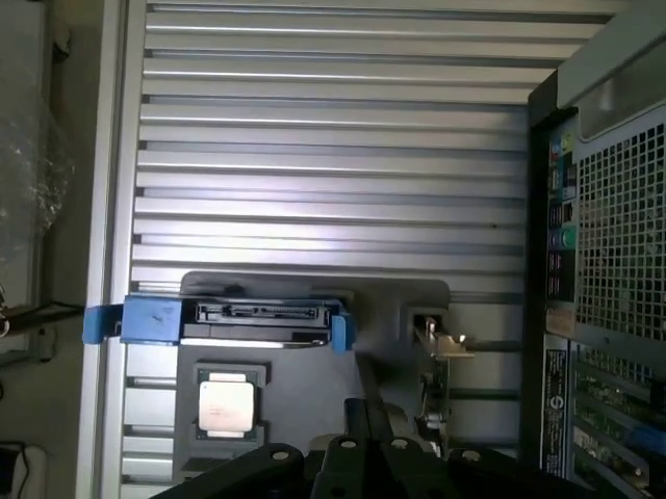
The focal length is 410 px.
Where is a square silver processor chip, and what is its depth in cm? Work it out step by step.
Pixel: (225, 400)
Opposite edges: (199, 408), (254, 408)
Apparent size = 254 - 199 = 55 px
Real size: about 4.2 cm
Depth = focal length * real size / apparent size = 410 * 4.2 / 55 = 31.3 cm
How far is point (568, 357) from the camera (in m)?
0.315
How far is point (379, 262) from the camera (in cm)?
34.0
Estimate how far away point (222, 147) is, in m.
0.346
